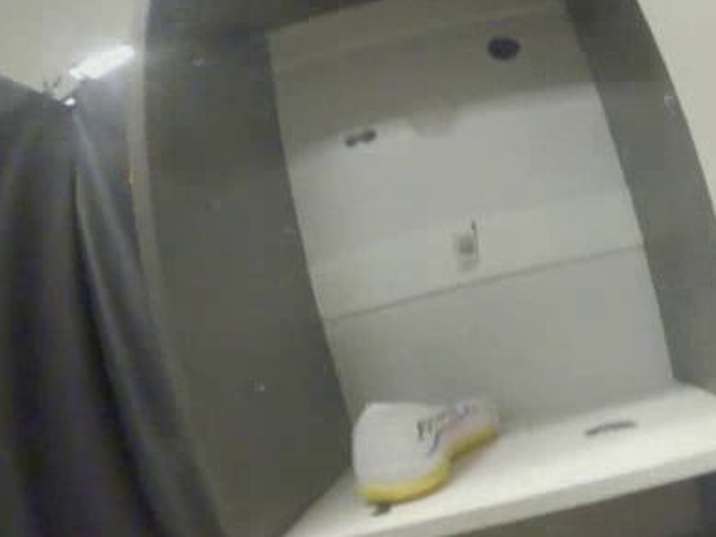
> How far does the spot at (454, 384) lie from the point of view of this shot? Tell me briefly.
It's 605 millimeters away.
> Is the spot at (483, 484) further away from the camera than the spot at (180, 469)? Write 1 for yes and 0 for no.
0
> How far into the scene is the spot at (296, 178), counting from the camera? Tell me briefly.
About 672 millimeters from the camera.
